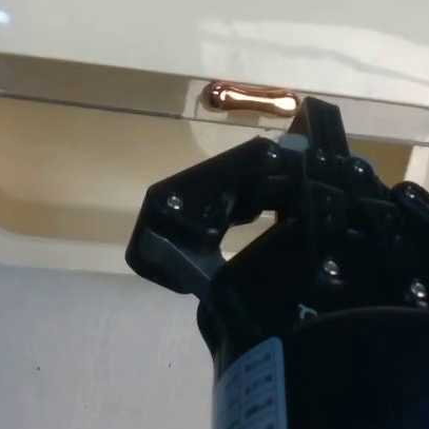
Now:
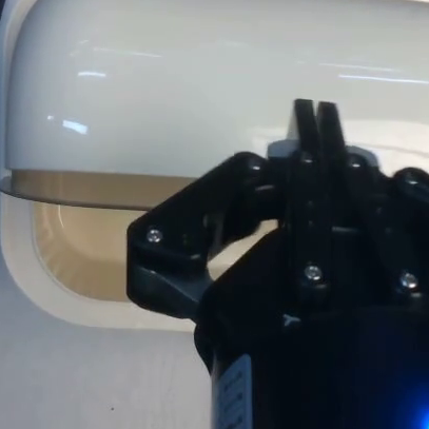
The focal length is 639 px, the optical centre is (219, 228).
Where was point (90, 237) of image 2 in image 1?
[16, 175]
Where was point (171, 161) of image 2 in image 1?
[115, 52]
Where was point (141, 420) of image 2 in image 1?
[68, 381]
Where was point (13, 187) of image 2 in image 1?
out of view
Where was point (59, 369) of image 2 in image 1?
out of view
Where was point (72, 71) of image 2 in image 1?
out of view
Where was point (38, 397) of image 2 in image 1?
out of view
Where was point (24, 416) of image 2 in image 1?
out of view
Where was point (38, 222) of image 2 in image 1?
out of view
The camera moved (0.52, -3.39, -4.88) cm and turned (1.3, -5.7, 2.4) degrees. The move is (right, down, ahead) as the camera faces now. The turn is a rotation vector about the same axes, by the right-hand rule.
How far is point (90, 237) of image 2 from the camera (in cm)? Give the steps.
Same point in image 1: (16, 175)
Lens distortion: small
With the camera's turn undone = (16, 175) rotated by (-1.3, 5.7, -2.4) degrees = (83, 198)
Disparity in y = 198 − 237 = -39 px
Pixels from centre = 198 − 228 = -30 px
Depth = (focal length × move down − pixels from centre × move ahead) ÷ disparity = (639 × (-3.39) − (-30) × (-4.88)) ÷ (-39) = (-2166.21 − 146.4) ÷ (-39) = -2312.61 ÷ (-39) = 59.3 cm
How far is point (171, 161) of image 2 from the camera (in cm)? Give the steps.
Same point in image 1: (115, 52)
Lens distortion: small
With the camera's turn undone = (115, 52) rotated by (-1.3, 5.7, -2.4) degrees = (173, 73)
Disparity in y = 73 − 161 = -88 px
Pixels from centre = 73 − 228 = -155 px
Depth = (focal length × move down − pixels from centre × move ahead) ÷ disparity = (639 × (-3.39) − (-155) × (-4.88)) ÷ (-88) = (-2166.21 − 756.4) ÷ (-88) = -2922.61 ÷ (-88) = 33.2 cm
